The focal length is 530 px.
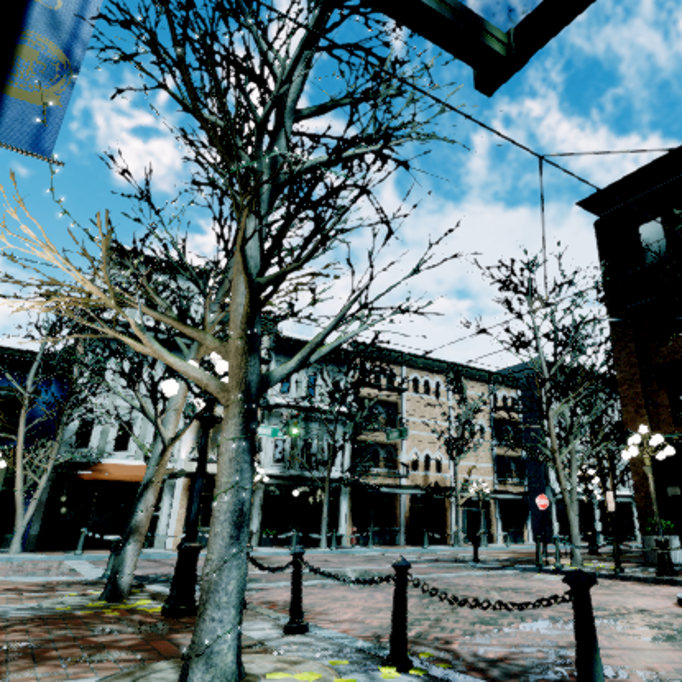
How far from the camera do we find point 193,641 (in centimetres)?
440

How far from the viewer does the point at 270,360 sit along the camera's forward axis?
30031 millimetres

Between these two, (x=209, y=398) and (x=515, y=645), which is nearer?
(x=515, y=645)

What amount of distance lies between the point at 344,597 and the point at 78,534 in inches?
730

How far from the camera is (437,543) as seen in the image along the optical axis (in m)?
33.6

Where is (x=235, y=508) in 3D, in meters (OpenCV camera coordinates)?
(-0.82, 1.36, 4.59)

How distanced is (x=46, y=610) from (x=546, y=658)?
6621mm

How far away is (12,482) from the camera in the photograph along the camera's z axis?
79.3ft

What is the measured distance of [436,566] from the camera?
58.2ft

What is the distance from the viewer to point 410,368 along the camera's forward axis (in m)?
35.8

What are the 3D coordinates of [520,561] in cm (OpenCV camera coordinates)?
(676, 811, 1947)

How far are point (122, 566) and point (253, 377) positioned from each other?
574cm

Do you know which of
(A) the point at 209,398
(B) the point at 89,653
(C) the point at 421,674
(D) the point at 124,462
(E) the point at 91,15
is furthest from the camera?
(D) the point at 124,462

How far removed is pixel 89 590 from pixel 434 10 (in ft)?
36.4

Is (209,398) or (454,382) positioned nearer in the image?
(209,398)

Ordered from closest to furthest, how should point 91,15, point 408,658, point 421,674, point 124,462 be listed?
point 421,674
point 408,658
point 91,15
point 124,462

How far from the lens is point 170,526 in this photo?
2630 cm

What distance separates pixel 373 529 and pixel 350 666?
2823cm

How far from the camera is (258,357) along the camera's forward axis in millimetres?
5040

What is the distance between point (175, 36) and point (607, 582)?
14.3 metres

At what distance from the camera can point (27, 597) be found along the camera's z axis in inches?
381

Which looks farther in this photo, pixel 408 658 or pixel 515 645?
pixel 515 645

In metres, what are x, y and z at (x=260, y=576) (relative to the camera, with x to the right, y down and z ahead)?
(-1.94, 6.01, 14.47)
